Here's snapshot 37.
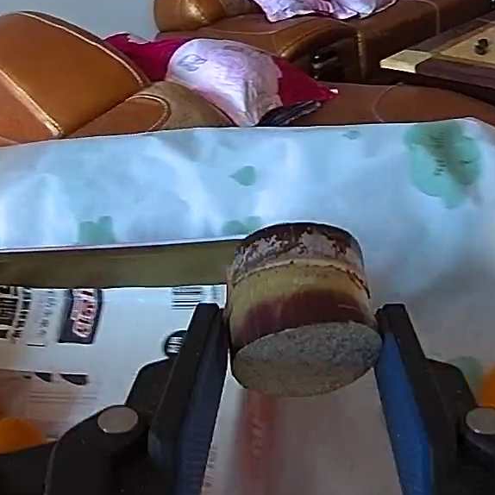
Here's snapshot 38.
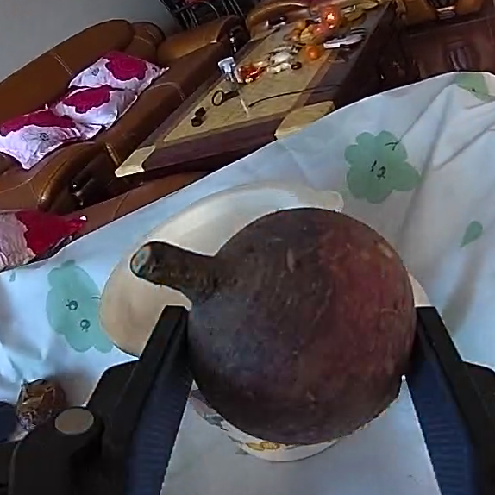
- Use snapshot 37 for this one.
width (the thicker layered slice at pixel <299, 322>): 3.1 cm
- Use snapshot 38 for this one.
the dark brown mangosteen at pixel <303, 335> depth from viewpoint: 9.4 cm
